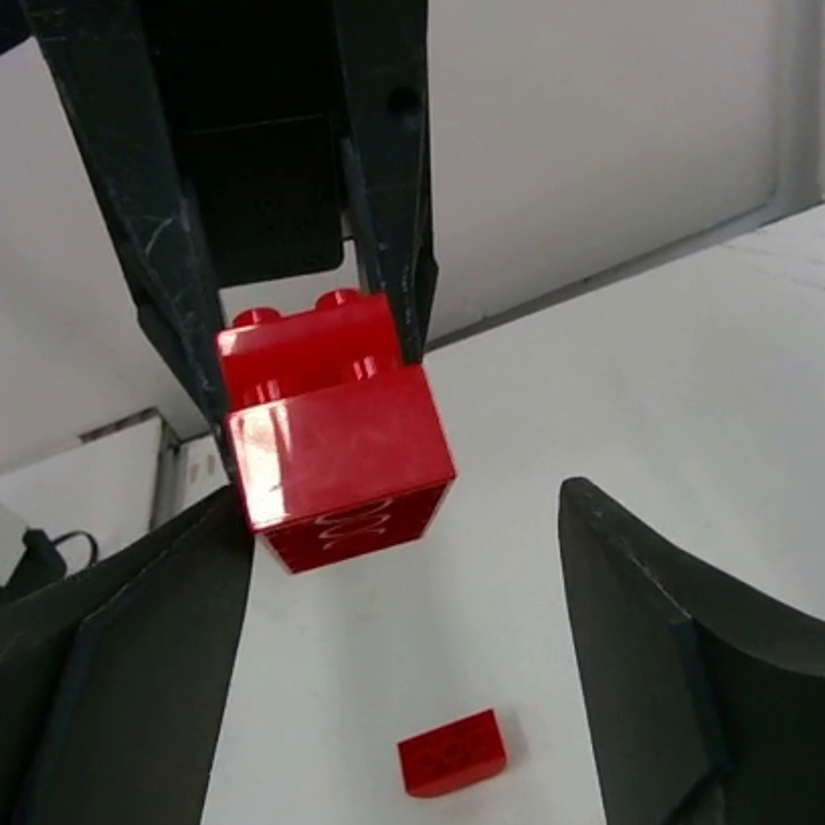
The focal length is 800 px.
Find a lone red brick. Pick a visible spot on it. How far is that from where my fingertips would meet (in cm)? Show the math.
Where the fingertips would meet: at (406, 497), depth ≈ 14.9 cm
Lone red brick: at (453, 753), depth ≈ 46.8 cm
Forward = object depth - fingertip depth = 46.8 - 14.9 = 31.9 cm
Right of the fingertips ≈ 1.6 cm
Down from the fingertips ≈ 19.2 cm
Distance = √(forward² + right² + down²) = √(31.9² + 1.6² + 19.2²) = 37.3 cm
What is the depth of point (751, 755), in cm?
6.3
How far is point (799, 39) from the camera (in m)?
0.744
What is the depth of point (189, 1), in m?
0.174
